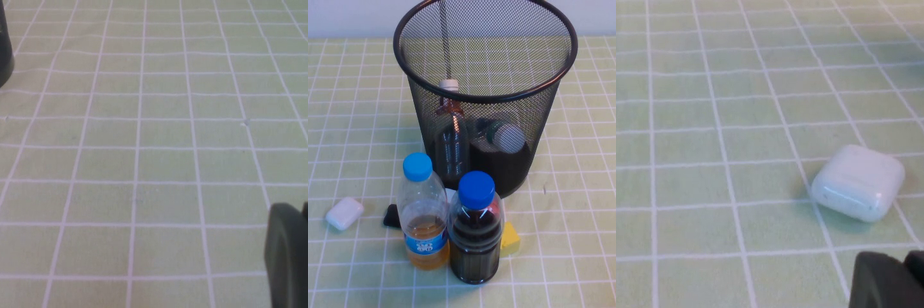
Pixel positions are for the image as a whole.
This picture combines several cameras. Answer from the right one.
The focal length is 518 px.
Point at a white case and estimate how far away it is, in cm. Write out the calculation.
Location: (857, 181)
Endpoints: (823, 166), (895, 196)
Apparent size = √((895 - 823)² + (196 - 166)²) = 78 px
True size ≈ 4.3 cm
Distance from the camera = focal length · true size / apparent size = 518 · 4.3 / 78 = 28.6 cm
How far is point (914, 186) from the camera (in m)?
0.32
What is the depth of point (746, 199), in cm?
31.5
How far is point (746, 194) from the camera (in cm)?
31.9
